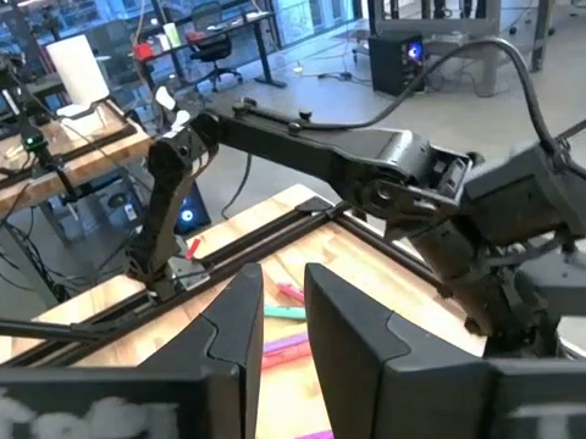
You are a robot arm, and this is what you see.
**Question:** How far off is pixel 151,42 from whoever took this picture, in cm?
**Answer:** Around 361.8 cm.

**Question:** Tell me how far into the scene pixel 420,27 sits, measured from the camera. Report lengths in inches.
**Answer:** Roughly 138.0 in.

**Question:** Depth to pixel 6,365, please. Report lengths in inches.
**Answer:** Depth: 25.8 in.

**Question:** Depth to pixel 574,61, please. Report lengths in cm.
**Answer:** Approximately 346.6 cm.

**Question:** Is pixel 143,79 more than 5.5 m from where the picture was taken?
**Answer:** no

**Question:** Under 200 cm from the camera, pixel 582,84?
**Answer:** no

